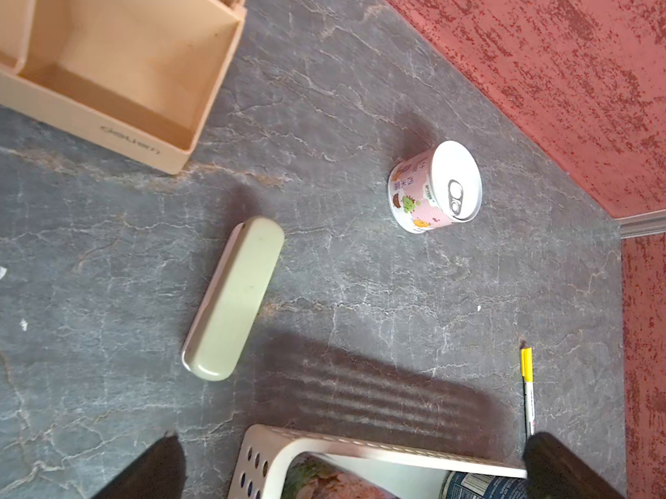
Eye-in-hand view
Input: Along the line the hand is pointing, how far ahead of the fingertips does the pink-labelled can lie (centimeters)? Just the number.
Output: 25.2
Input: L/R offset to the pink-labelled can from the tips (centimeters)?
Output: right 7.3
